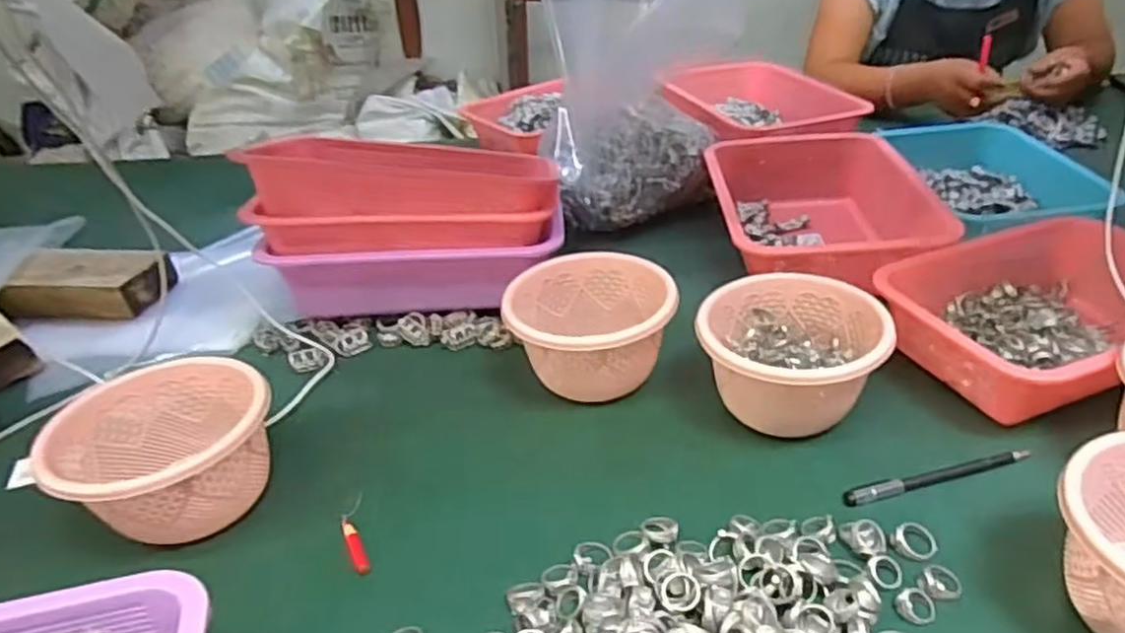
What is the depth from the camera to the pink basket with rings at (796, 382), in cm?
58.3
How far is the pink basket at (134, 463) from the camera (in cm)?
52.9
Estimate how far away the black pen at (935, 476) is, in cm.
52.8
